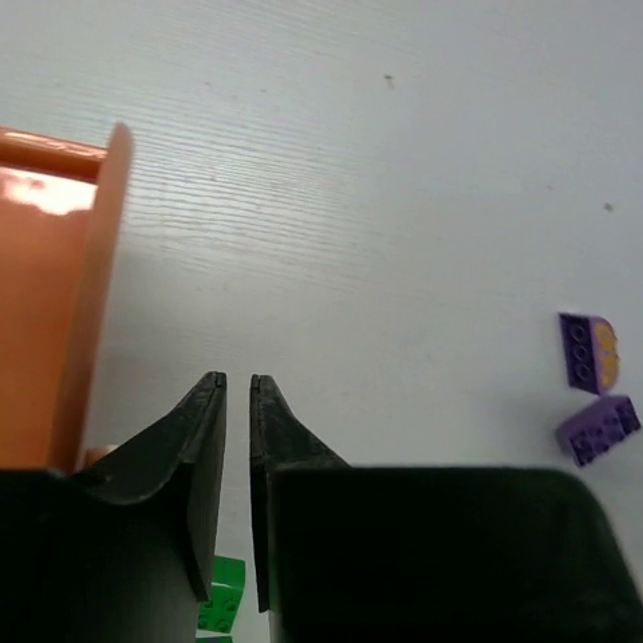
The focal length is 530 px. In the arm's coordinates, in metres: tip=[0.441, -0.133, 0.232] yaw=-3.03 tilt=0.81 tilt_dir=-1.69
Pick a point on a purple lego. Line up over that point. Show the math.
Purple lego: at (607, 422)
Going straight down, the gripper lands at: (178, 321)
Gap right in the image ≈ 0.336 m
Gap up in the image ≈ -0.087 m
Image right, in the arm's axes = (cos(yaw), sin(yaw)) = (cos(-3.03), sin(-3.03)) = (-0.994, -0.111)
Image up, in the arm's axes = (-sin(yaw), cos(yaw)) = (0.111, -0.994)
Move = gap right · image right + gap up · image up = 0.336 · (-0.994, -0.111) + (-0.087) · (0.111, -0.994) = (-0.344, 0.049) m
New position = tip + move = (0.441, -0.133) + (-0.344, 0.049) = (0.097, -0.084) m
Distance to move = √((-0.344)² + 0.049²) = 0.347 m
Lined up to begin with (within 0.02 m)? 0.347 ≥ 0.02, so no
